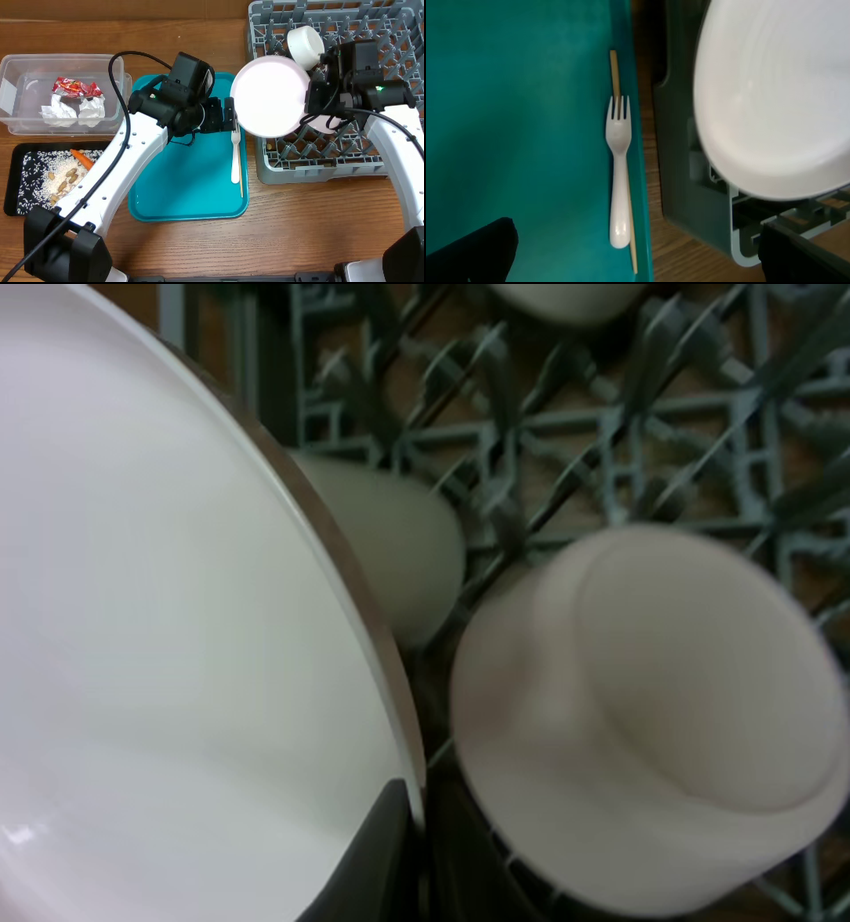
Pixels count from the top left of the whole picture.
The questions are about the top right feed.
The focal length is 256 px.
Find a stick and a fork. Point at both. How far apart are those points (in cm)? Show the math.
Stick: pixel (615, 71), depth: about 24.7 cm
Fork: pixel (617, 168), depth: about 25.6 cm
Difference across the image: about 9.5 cm
Depth difference = 25.6 - 24.7 = 0.9 cm
Total distance = sqrt(difference across the image^2 + depth difference^2) = sqrt(9.5^2 + 0.9^2) = 9.5 cm
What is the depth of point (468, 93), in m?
0.20
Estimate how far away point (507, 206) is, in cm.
22.5
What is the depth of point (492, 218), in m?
0.22
